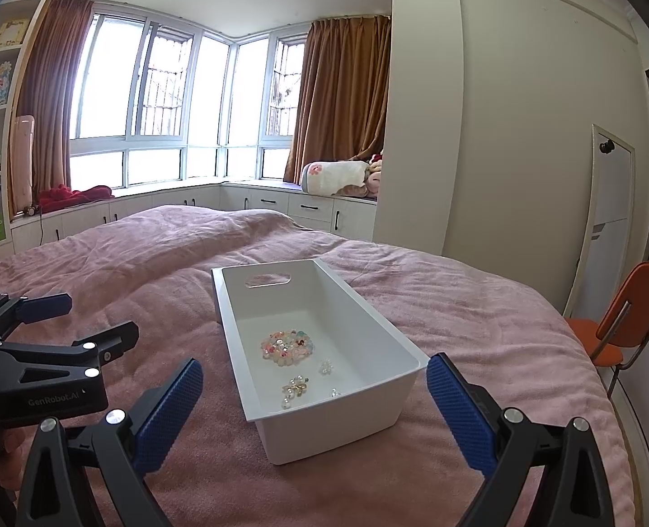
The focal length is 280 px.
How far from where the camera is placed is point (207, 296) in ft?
1.59

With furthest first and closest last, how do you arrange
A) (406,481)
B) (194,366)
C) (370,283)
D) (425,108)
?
1. (425,108)
2. (370,283)
3. (406,481)
4. (194,366)

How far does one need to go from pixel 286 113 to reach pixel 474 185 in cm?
218.2

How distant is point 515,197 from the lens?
3.724 feet

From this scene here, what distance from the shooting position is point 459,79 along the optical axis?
1.03 metres

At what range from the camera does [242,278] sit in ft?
1.43

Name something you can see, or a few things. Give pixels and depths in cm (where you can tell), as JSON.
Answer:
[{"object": "cut-out handle", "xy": [269, 280]}, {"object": "white bin", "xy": [329, 410], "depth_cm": 20.5}, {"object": "orange chair", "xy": [623, 324]}]

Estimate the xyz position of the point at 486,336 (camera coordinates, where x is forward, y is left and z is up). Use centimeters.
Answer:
(44.0, -30.1, -13.2)

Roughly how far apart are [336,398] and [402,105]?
1402 mm

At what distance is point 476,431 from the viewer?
0.07 meters

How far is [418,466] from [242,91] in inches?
132.52

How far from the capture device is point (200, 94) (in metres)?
2.35

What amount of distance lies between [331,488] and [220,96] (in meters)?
3.42

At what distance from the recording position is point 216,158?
9.398ft

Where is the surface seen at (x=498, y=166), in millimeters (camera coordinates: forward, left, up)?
(1128, -869, 495)

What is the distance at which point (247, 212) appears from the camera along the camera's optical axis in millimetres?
969

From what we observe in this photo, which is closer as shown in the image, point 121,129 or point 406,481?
point 406,481

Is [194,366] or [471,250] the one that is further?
[471,250]
